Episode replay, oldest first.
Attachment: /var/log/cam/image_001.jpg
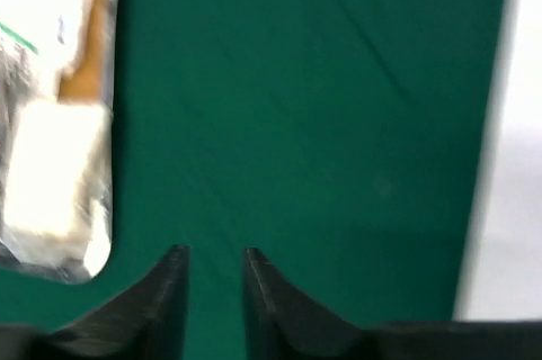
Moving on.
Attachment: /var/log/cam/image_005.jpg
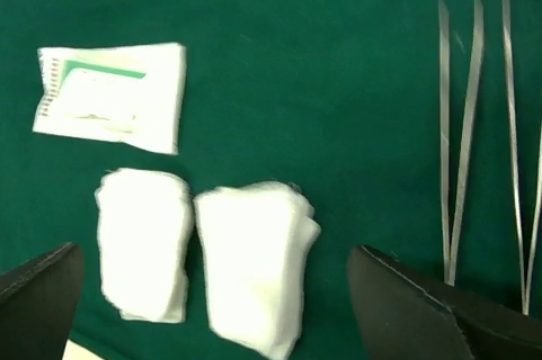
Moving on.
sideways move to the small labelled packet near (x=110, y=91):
left: 2.4 inches
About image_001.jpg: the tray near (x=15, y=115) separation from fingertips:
9.7 inches
